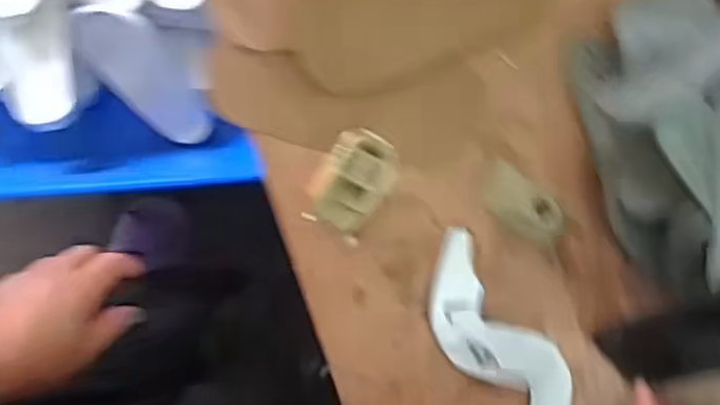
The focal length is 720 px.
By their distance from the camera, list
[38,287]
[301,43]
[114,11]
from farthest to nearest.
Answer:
1. [114,11]
2. [301,43]
3. [38,287]

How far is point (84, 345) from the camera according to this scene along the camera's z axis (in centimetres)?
50.3

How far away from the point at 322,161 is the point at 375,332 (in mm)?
161

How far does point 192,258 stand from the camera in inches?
49.70

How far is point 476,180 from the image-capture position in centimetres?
65.2

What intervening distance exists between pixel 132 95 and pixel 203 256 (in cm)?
31.1

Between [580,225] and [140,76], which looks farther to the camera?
[140,76]

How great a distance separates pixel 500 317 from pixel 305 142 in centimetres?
24.2

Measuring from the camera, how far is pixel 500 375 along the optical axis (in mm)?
653

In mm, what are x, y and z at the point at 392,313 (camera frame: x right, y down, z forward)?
(30, 102, 649)

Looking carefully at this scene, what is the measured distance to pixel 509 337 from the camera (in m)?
0.652

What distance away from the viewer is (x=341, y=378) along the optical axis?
644 millimetres

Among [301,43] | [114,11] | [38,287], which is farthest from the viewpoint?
[114,11]

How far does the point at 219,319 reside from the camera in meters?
1.261

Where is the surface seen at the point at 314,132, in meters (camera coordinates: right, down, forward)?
(-0.038, -0.060, 0.634)

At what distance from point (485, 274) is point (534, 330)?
71 mm

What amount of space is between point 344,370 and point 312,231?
5.06 inches

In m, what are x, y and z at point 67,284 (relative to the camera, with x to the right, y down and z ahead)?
(-0.201, 0.058, 0.512)

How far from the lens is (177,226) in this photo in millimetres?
1263

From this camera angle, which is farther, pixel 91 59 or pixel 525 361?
pixel 91 59

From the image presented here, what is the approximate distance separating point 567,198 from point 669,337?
0.279 meters

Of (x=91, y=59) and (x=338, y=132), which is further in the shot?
(x=91, y=59)

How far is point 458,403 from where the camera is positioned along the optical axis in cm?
65.3
